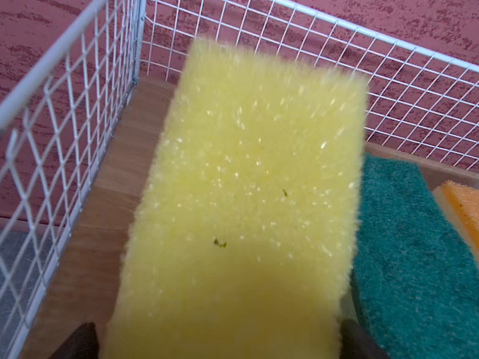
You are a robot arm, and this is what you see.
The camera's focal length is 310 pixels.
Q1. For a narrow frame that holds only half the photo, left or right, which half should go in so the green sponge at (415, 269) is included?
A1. right

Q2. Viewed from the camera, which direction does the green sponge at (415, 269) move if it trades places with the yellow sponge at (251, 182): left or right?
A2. left

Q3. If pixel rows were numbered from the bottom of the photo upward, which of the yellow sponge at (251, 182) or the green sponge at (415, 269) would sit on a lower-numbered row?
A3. the green sponge

